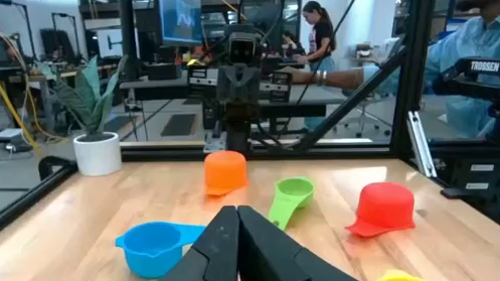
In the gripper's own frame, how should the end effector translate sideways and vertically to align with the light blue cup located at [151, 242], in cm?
It's 8.1 cm left and 17.1 cm down in the gripper's frame.
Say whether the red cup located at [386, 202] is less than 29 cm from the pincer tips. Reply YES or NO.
NO
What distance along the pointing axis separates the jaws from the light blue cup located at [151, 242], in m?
About 0.258 m.
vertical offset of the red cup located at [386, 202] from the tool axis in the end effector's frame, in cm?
For the arm to point straight at the red cup located at [386, 202], its up/down shift in the tool frame is 14.3 cm down.
